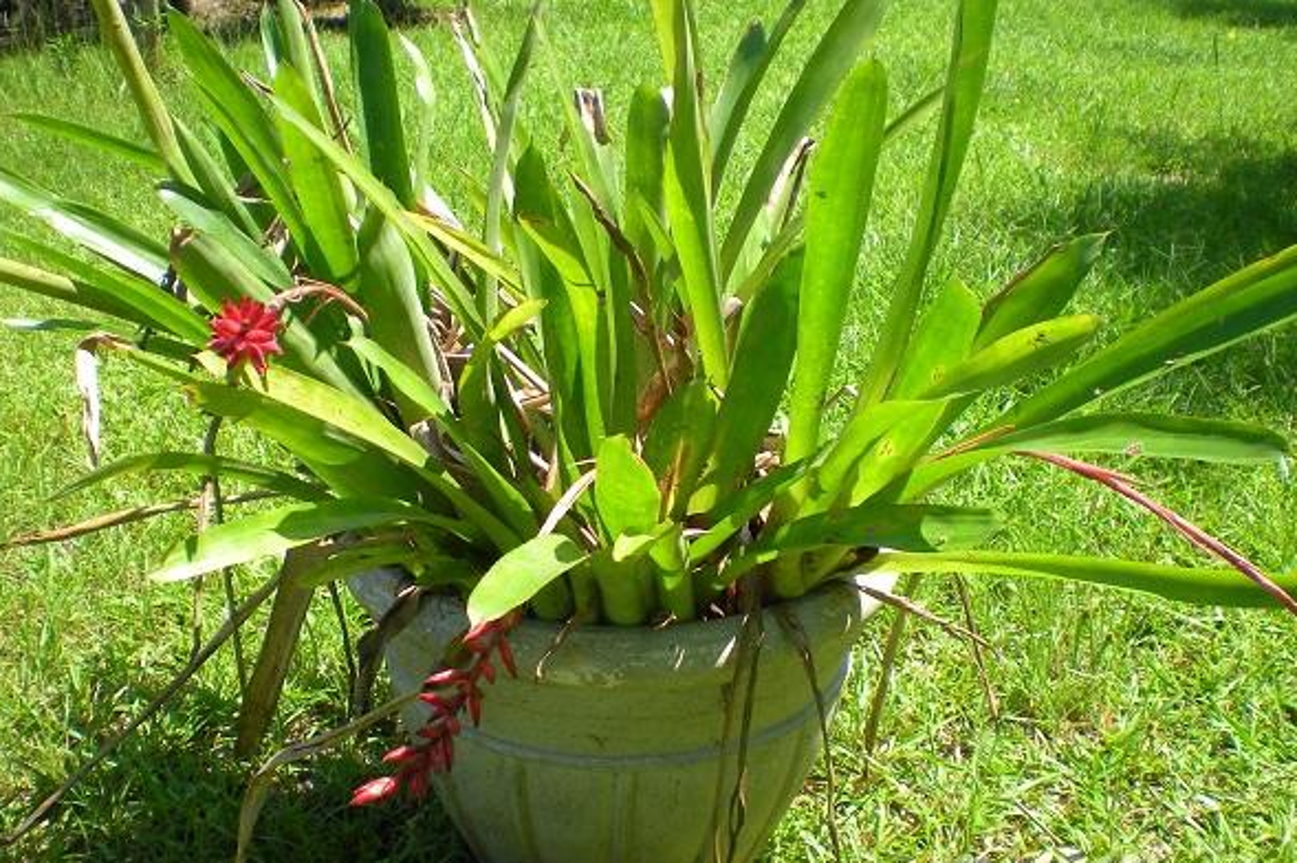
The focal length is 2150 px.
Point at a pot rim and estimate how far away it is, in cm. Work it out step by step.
Location: (639, 643)
Opposite edges: (349, 586), (859, 630)
Size in the image = √((859 - 349)² + (630 - 586)²) = 512 px
Real size ≈ 40.2 cm
Depth = focal length · real size / size in the image = 2150 · 40.2 / 512 = 168.8 cm
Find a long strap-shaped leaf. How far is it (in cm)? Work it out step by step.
Location: (835, 243)
Opposite edges: (796, 459), (866, 62)
Size in the image = √((866 - 796)² + (459 - 62)²) = 403 px
Real size ≈ 30.8 cm
Depth = focal length · real size / size in the image = 2150 · 30.8 / 403 = 164.3 cm
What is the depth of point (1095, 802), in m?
2.141
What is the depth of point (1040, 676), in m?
2.312
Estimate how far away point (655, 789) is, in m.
1.777
